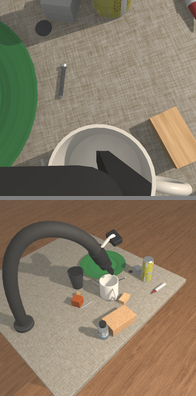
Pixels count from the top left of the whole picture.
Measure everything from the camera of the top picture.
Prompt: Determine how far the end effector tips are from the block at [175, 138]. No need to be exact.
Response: About 16 centimeters.

